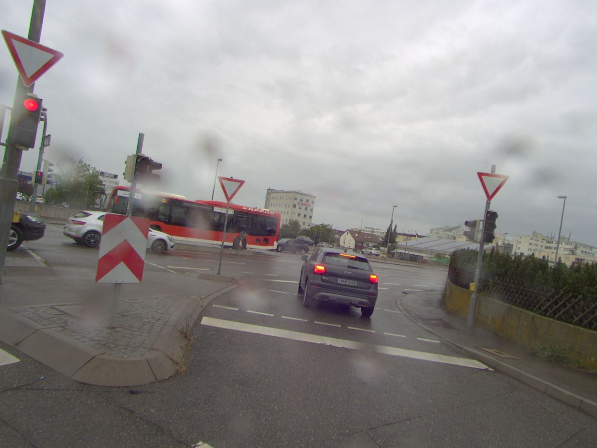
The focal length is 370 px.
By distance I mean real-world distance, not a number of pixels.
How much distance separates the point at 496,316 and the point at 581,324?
2326 millimetres

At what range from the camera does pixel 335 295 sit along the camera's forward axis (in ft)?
28.0

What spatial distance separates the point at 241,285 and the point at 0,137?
6.32m

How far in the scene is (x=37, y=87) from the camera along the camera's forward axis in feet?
21.4

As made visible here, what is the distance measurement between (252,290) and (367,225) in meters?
3.79

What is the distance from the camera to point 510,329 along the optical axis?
8.34 meters

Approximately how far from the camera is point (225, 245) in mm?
26174

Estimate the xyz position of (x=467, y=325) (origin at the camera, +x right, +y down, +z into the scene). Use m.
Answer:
(4.69, 2.71, 9.89)

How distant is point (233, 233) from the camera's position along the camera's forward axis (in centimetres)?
2643

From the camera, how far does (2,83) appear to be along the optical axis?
20.7 feet

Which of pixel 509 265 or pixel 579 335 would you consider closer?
pixel 579 335

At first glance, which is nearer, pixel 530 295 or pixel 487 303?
pixel 530 295

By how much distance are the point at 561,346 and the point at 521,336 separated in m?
1.04

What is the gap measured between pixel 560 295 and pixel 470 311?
3731 millimetres

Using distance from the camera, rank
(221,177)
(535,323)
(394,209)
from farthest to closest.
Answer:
(394,209) → (221,177) → (535,323)

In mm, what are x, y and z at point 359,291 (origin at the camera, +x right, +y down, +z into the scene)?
(1423, 1531, 8533)

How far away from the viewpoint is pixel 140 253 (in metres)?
4.43

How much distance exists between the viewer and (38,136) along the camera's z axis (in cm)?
661

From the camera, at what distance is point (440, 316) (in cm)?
1136

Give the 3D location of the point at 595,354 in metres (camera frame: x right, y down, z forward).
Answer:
(5.33, 2.25, 6.24)

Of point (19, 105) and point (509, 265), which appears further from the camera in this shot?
point (509, 265)

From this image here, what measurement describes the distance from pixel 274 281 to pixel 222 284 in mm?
3076

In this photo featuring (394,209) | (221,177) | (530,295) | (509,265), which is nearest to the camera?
(530,295)
